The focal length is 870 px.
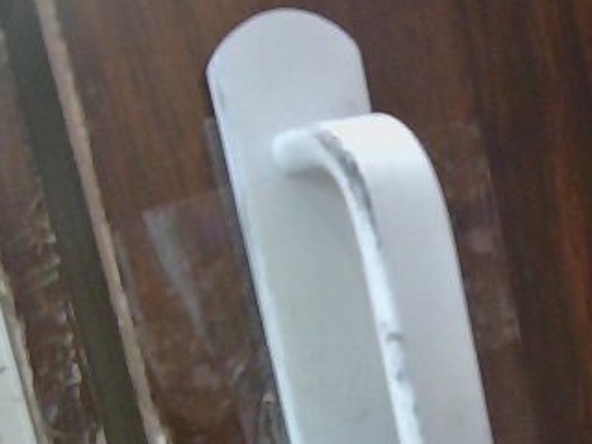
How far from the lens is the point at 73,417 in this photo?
0.191m

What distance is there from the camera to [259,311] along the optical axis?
0.174 meters

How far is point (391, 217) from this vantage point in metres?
0.131

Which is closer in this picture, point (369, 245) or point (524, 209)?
point (369, 245)

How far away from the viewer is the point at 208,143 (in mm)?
194

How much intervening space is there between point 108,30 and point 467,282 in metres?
0.105

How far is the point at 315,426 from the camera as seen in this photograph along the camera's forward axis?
0.513ft

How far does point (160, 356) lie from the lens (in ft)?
0.606

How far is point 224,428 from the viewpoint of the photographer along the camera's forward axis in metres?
0.183

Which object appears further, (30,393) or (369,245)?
(30,393)

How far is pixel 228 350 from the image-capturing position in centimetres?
18.6

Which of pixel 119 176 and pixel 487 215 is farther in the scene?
pixel 487 215

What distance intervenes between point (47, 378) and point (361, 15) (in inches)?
4.35

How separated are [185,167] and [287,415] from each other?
62 mm

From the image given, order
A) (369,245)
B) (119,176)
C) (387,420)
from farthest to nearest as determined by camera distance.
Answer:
(119,176)
(387,420)
(369,245)

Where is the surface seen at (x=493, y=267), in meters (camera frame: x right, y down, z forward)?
(0.052, 0.012, 0.225)

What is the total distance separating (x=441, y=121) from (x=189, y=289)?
0.080 m

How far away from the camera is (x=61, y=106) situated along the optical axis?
18.9 cm

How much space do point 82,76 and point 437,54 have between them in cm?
8.7

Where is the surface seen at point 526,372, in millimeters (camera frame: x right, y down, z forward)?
(62, 41, 227)

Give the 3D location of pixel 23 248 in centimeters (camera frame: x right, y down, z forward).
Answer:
(-5.6, 0.6, 18.9)

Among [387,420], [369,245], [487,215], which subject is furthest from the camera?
[487,215]

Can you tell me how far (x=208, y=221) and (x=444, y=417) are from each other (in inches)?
3.08
